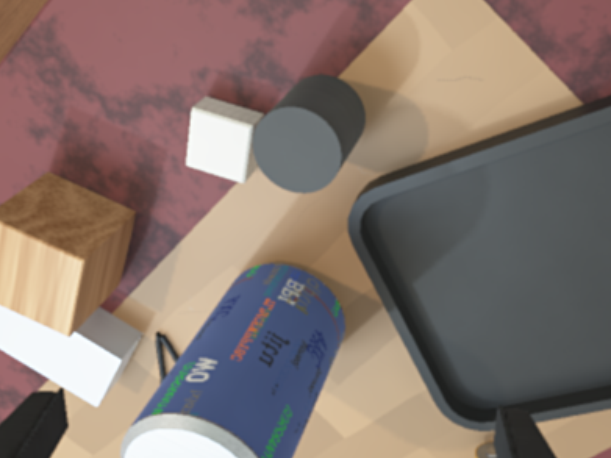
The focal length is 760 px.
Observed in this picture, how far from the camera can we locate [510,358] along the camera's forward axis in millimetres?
379

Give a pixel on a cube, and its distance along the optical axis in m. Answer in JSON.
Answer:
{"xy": [55, 252], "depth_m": 0.369}

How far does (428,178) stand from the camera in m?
0.334

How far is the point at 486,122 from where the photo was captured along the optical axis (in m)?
0.328

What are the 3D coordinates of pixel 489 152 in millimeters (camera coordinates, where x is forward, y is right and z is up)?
(319, 78, 32)

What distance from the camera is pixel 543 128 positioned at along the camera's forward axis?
30.9cm

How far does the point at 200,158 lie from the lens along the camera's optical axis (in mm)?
360

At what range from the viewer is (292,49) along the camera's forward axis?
1.113ft

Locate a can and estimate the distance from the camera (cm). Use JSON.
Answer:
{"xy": [238, 393], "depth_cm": 31.1}

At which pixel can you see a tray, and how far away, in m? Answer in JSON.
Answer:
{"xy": [599, 255], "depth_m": 0.338}

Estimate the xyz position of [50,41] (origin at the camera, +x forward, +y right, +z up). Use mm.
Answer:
(375, -122, 90)

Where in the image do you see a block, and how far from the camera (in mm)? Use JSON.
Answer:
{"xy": [222, 139], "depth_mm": 352}

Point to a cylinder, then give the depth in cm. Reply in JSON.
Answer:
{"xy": [310, 133], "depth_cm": 30.8}

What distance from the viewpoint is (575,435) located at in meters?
0.393

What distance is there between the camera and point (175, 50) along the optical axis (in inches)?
14.06
